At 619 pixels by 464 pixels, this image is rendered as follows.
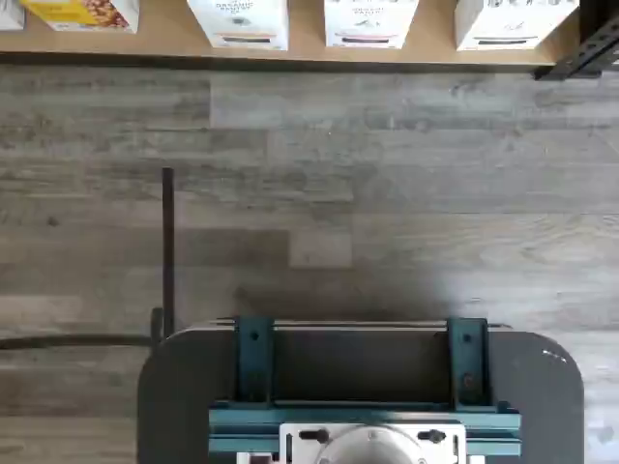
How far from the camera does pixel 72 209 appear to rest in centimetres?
100.2

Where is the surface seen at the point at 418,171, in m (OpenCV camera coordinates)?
(0.170, -0.120, 0.986)

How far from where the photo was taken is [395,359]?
2.151ft

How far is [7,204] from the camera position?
1007mm

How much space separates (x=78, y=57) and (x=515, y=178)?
754 mm

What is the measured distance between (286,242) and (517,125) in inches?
17.17

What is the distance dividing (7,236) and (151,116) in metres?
0.321

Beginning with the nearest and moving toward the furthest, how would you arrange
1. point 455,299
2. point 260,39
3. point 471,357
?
point 471,357 → point 260,39 → point 455,299

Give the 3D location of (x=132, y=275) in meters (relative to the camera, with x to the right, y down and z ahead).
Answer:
(-0.315, 0.055, 0.997)

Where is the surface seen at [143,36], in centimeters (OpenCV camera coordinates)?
(-27.5, -32.6, 92.8)

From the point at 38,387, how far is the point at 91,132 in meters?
0.442

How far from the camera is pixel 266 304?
988mm

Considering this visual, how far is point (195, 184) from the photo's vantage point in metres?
0.996

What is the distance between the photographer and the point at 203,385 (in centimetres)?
65.0

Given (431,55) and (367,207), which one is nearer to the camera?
(431,55)

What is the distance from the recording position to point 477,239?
98.0 cm

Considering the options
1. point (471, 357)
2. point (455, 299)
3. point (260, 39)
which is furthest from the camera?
point (455, 299)

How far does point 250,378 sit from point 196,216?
1.417 ft

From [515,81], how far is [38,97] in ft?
2.663

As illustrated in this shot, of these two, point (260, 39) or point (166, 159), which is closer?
point (260, 39)

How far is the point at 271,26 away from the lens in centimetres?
82.9

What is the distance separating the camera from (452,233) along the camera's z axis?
3.220 ft

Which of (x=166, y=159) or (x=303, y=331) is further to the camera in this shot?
(x=166, y=159)
